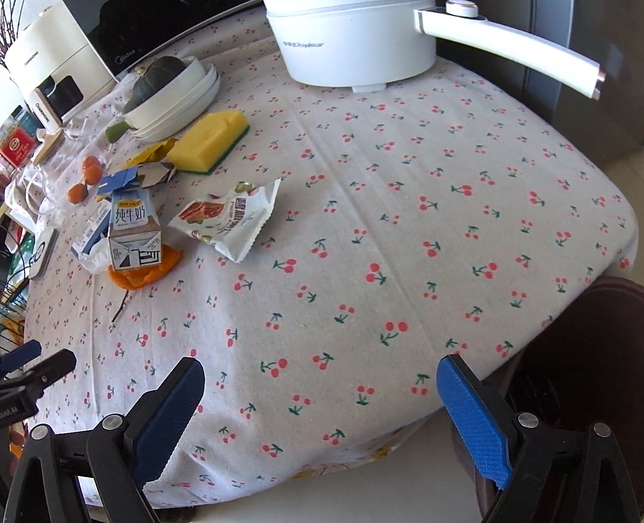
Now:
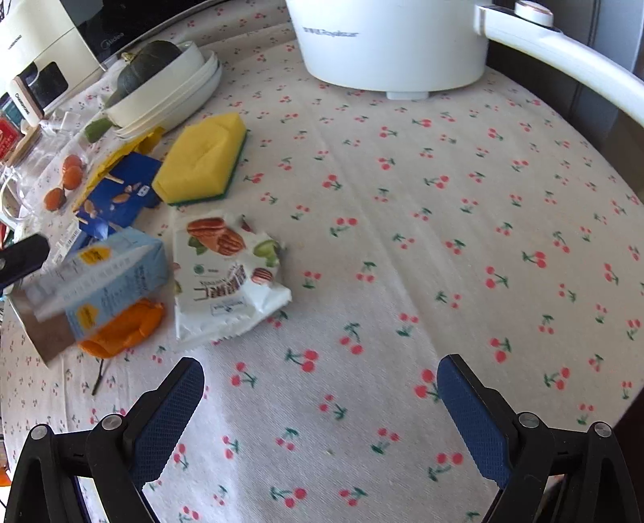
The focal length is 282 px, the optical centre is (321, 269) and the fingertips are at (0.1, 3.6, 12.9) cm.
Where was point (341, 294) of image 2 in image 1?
[313, 222]
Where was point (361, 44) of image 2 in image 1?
[327, 51]
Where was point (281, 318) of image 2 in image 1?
[270, 241]
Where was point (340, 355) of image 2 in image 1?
[311, 259]
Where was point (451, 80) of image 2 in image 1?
[402, 72]
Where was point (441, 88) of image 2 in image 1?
[394, 79]
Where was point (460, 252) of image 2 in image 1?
[399, 189]
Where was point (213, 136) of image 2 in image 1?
[214, 127]
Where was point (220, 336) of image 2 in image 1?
[225, 259]
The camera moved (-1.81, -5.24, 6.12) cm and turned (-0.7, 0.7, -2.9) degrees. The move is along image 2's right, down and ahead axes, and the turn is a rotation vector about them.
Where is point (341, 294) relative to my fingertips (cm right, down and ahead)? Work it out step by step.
In image 1: (313, 222)
Lens distortion: small
Without the rotation = (313, 222) rotated by (0.7, -0.7, 2.9) degrees = (312, 218)
Disparity in y = 218 - 294 = -76 px
Pixels from centre = 218 - 269 = -51 px
Depth = (focal length * move down - pixels from centre * move ahead) / disparity = (282 * (-5.24) - (-51) * 6.12) / (-76) = (-1477.68 - (-312.12)) / (-76) = -1165.56 / (-76) = 15.3 cm
Right of the camera = (x - centre x) * depth / focal length = (341 - 321) * 15.3 / 282 = 1.1 cm
Down from the camera = (y - centre y) * depth / focal length = (294 - 269) * 15.3 / 282 = 1.4 cm
From the fingertips = (right, down, depth) - fingertips = (1.1, 1.4, 15.3) - (0.1, 3.6, 12.9) = (1.0, -2.2, 2.4) cm
If I closed now, would that point be between the fingertips? no
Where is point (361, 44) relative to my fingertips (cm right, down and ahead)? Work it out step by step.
In image 1: (327, 51)
Lens distortion: too large to triangulate
Depth: about 17.0 cm
Right of the camera: about 3.2 cm
Down from the camera: about -18.0 cm
From the fingertips = (right, down, depth) - fingertips = (3.2, -18.0, 17.0) - (0.1, 3.6, 12.9) = (3.1, -21.6, 4.1) cm
If I closed now, would that point be between the fingertips? no
